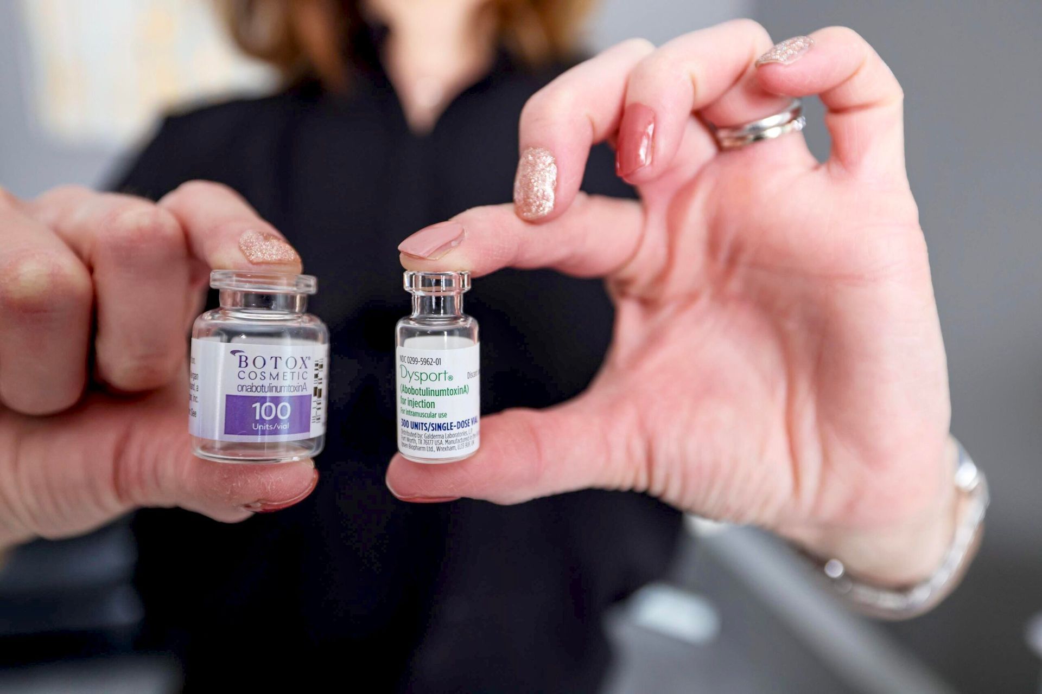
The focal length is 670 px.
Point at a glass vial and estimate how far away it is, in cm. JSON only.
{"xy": [258, 372], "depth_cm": 11.4}
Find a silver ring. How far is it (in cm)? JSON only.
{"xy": [763, 127], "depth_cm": 14.2}
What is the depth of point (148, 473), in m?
0.13
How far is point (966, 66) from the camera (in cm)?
14.6
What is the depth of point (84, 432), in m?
0.13
